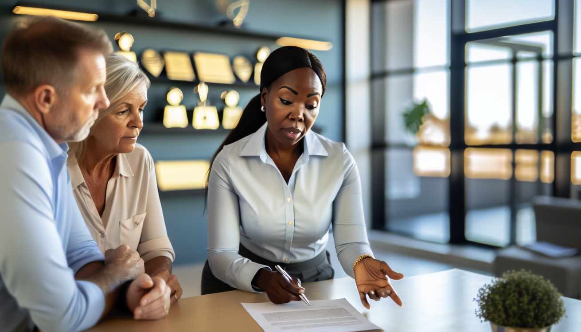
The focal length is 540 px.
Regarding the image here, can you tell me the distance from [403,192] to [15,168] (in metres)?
5.57

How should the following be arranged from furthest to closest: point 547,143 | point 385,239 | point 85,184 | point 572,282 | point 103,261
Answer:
point 385,239, point 547,143, point 572,282, point 85,184, point 103,261

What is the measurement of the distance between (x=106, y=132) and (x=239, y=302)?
0.71 m

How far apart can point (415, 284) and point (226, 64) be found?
3.78 metres

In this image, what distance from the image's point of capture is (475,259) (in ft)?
16.2

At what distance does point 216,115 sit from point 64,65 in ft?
12.7

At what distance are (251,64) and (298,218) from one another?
3.61 meters

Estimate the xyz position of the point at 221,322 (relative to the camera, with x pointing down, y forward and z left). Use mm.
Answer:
(360, 1243, 159)

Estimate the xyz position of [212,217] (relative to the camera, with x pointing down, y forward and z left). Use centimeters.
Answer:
(17, 178, 26)

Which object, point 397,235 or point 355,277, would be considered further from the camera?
point 397,235

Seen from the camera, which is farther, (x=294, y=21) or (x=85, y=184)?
(x=294, y=21)

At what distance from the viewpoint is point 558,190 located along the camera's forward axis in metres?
4.74

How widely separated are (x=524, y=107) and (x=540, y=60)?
0.44 meters

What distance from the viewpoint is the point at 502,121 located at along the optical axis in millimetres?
5204

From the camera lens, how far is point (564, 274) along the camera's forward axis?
331cm

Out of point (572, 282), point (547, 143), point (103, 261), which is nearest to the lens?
point (103, 261)

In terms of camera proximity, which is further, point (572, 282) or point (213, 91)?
point (213, 91)

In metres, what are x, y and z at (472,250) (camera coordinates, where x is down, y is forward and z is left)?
(0.84, 5.29, -1.79)

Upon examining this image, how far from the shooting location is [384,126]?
629 cm

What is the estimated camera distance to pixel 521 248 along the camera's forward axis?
3820 millimetres

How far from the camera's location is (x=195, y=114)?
4.83m

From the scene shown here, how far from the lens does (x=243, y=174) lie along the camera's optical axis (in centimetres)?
184

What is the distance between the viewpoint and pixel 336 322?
124 centimetres
